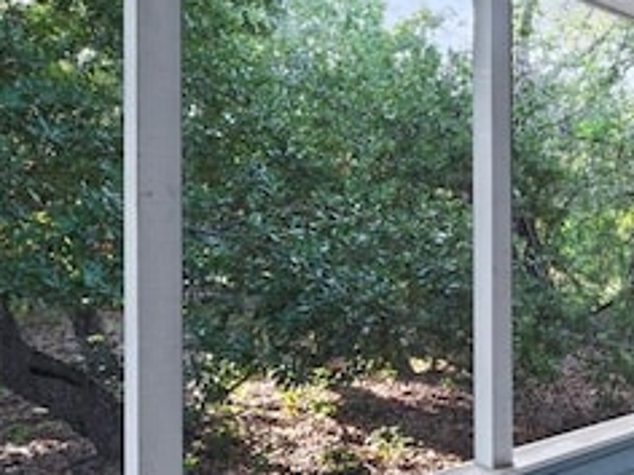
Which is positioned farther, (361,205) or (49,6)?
(361,205)

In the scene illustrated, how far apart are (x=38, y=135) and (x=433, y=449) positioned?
143 cm

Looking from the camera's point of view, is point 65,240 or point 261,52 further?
point 261,52

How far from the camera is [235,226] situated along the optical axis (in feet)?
7.15

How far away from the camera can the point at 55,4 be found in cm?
198

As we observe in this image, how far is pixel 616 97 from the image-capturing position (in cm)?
334

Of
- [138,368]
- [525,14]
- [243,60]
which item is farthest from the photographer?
[525,14]

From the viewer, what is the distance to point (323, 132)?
95.3 inches

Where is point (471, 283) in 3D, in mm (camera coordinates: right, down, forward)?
(526, 154, 2547)

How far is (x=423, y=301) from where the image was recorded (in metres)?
2.57

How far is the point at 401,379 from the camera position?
2.50 metres

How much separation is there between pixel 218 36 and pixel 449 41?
33.2 inches

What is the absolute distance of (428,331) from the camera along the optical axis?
2.56 metres

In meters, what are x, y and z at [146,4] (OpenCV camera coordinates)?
(-0.33, -0.49, 1.79)

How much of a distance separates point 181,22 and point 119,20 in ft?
0.65

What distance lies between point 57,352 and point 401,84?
4.42 feet

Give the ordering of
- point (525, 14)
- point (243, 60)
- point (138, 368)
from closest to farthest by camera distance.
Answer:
point (138, 368), point (243, 60), point (525, 14)

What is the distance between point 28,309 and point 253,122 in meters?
0.74

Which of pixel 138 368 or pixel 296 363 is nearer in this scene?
pixel 138 368

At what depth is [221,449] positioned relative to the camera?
2093 millimetres

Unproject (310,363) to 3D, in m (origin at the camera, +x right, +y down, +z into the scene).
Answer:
(0.00, 0.37, 2.32)

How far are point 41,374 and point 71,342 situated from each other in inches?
3.5

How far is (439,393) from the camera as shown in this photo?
8.24 feet
